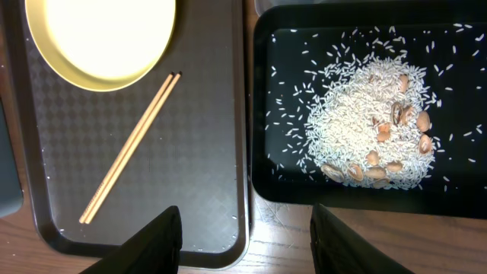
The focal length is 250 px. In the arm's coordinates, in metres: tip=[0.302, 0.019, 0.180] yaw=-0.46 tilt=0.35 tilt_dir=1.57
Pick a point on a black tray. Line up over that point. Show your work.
Black tray: at (327, 19)
Where the gripper would land: (268, 147)
Error right in the image ≈ 0.056 m
Error up in the image ≈ 0.130 m
Image right, in the arm's axes = (cos(yaw), sin(yaw)) = (cos(-0.46), sin(-0.46)) = (0.896, -0.444)
Image up, in the arm's axes = (-sin(yaw), cos(yaw)) = (0.444, 0.896)
Move = error right × image right + error up × image up = 0.056 × (0.896, -0.444) + 0.130 × (0.444, 0.896) = (0.108, 0.092) m
New position = tip + move = (0.302, 0.019) + (0.108, 0.092) = (0.410, 0.111) m
Distance to move = √(0.108² + 0.092²) = 0.142 m
Already lined up (within 0.02 m)? 0.142 ≥ 0.02, so no
